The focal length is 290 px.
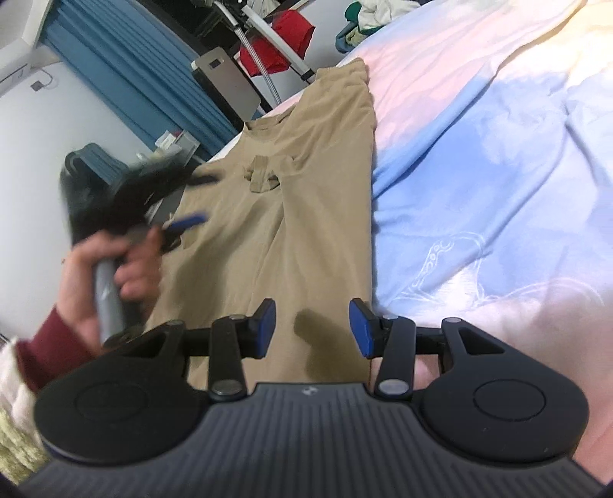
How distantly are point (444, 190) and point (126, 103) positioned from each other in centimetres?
222.4

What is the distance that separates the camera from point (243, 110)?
1.038 m

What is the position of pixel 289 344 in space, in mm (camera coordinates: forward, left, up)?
(190, 16, -75)

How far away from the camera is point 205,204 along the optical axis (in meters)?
0.499

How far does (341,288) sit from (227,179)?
14.96 inches

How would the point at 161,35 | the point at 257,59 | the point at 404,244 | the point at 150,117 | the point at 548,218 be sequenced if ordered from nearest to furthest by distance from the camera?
the point at 548,218, the point at 404,244, the point at 257,59, the point at 161,35, the point at 150,117

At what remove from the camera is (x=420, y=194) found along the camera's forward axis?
21.1 cm

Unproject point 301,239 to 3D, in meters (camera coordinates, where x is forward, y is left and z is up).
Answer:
(0.243, 0.010, -0.002)

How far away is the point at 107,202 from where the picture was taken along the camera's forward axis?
0.217 m

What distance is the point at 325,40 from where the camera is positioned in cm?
134.2

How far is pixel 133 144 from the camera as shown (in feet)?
5.657

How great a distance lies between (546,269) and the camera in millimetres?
113

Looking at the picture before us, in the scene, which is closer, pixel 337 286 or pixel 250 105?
pixel 337 286

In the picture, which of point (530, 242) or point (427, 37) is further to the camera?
point (427, 37)

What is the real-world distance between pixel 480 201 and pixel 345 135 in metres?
0.192

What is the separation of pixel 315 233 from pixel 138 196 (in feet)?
0.592

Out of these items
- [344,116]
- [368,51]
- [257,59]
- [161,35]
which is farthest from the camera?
[161,35]

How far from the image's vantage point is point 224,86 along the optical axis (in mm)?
953

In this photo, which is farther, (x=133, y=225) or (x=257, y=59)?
(x=257, y=59)

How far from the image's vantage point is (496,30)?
0.256m

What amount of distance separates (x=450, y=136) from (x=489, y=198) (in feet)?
0.282

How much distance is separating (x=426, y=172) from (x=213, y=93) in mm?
945

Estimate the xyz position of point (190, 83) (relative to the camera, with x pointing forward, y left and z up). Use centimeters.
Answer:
(151.7, 78.2, 99.4)
